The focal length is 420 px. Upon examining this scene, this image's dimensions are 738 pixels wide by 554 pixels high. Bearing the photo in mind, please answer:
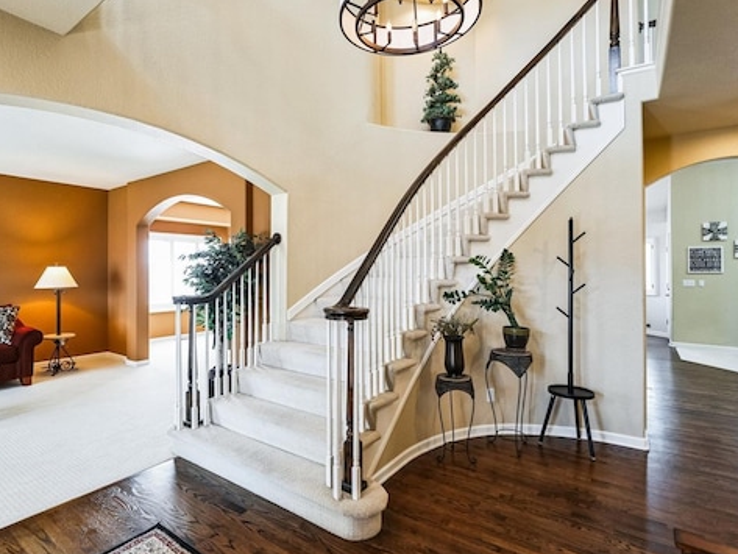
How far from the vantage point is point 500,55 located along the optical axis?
18.4ft

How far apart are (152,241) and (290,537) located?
25.1 feet

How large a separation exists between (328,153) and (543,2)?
11.5 ft

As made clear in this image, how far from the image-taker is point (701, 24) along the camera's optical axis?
256cm

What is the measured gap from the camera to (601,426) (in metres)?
3.69

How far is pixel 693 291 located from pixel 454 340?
264 inches

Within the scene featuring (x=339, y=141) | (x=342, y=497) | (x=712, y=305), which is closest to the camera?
(x=342, y=497)

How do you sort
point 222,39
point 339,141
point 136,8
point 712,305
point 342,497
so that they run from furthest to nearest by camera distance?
point 712,305 → point 339,141 → point 222,39 → point 136,8 → point 342,497

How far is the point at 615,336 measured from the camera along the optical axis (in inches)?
144

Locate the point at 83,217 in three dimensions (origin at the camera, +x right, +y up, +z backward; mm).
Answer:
(-4709, 974, -6498)

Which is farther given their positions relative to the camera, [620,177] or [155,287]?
[155,287]

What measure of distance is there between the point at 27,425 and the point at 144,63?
11.4ft

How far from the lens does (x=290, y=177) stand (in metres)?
3.93

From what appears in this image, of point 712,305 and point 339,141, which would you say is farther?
point 712,305

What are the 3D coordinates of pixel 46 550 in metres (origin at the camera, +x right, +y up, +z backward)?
(-1.69, -1.43, -2.05)

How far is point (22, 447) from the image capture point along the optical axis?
10.6 feet

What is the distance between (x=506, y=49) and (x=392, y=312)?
4.28m

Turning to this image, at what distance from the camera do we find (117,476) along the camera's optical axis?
283 cm

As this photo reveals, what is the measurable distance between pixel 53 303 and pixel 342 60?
567 centimetres

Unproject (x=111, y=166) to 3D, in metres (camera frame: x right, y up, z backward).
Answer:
(-3.53, 1.51, -5.44)

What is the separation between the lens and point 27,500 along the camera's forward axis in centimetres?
248

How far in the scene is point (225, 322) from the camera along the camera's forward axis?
3.34m

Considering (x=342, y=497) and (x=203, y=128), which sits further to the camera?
(x=203, y=128)
